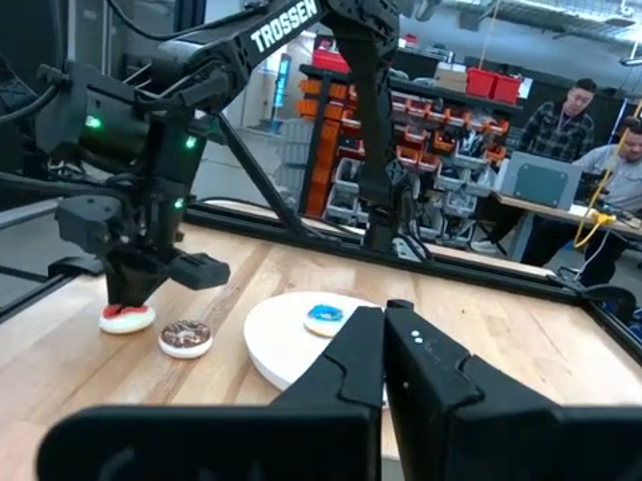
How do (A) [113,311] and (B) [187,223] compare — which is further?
(B) [187,223]

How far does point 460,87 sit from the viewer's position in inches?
77.77

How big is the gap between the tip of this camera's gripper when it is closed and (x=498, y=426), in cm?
6.6

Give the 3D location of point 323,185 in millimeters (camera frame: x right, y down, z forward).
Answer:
(14, -304, 2392)

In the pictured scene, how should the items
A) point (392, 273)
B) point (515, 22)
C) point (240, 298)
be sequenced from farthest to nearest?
point (515, 22)
point (392, 273)
point (240, 298)

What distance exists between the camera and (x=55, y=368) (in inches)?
14.16

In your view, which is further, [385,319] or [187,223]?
[187,223]

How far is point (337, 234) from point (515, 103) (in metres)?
1.632

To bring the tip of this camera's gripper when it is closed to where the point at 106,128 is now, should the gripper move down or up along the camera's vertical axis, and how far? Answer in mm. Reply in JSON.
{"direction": "up", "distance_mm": 104}

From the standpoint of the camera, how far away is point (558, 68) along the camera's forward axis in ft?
12.567

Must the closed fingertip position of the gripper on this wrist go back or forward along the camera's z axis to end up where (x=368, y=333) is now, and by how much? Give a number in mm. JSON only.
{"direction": "back", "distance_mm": 26}

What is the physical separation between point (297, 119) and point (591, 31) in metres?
3.028

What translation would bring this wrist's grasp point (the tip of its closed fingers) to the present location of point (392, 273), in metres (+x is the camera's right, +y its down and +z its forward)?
(0.101, 0.034, 0.590)

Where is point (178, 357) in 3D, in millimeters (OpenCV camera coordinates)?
(-129, 106, 399)

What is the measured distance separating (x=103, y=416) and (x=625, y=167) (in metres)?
2.526

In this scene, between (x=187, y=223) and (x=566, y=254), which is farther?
(x=566, y=254)

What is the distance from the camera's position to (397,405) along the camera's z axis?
0.084m

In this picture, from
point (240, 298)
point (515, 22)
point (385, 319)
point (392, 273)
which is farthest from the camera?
point (515, 22)

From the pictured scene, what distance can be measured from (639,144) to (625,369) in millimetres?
1947

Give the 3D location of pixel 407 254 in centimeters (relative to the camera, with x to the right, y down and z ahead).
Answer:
(14.8, 2.4, 73.9)

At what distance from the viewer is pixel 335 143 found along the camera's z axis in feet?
7.659

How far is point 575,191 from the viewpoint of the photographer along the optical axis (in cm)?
196.7

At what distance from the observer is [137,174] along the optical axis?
1.232 ft

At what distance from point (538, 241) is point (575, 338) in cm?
177.7

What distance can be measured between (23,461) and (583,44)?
4.673 meters

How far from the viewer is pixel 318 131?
7.674 feet

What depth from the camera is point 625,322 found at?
0.676 m
